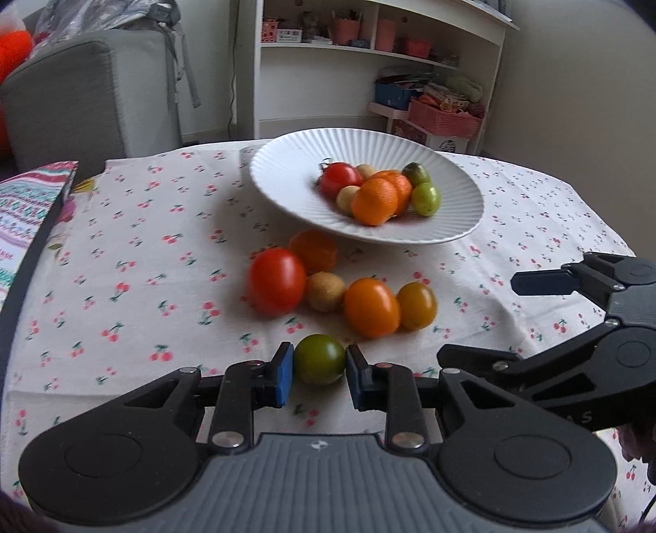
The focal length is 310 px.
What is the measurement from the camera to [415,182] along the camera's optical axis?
0.851ft

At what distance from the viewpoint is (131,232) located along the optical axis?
241mm

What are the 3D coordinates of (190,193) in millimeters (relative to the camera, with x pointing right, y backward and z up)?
(-132, -287, 90)

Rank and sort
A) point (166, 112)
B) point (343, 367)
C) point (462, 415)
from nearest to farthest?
point (462, 415) < point (343, 367) < point (166, 112)

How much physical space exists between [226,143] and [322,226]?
0.888 feet

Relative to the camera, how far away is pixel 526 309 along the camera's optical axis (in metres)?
0.215

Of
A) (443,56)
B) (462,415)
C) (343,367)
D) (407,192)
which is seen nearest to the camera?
(462,415)

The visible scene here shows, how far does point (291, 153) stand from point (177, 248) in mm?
148

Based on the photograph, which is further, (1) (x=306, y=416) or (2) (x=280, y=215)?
(2) (x=280, y=215)

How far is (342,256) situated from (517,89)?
128.9 centimetres

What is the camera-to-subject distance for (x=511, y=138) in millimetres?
1022

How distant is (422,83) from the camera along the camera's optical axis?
1.077 meters

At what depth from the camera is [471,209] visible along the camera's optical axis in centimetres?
23.6

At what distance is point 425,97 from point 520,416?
129.9 cm

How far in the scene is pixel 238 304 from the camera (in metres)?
0.198

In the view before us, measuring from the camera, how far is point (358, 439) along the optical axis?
61 millimetres

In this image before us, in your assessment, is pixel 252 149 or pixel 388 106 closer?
pixel 252 149

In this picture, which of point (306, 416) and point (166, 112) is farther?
point (166, 112)

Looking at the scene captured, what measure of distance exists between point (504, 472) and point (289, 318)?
162 mm

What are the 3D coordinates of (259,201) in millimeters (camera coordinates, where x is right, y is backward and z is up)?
(-57, -283, 77)

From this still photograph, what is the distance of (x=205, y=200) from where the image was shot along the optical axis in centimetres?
28.0

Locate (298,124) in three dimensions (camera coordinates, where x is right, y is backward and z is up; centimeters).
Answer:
(-9.2, -124.6, 70.5)

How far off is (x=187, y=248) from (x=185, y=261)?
0.015 meters
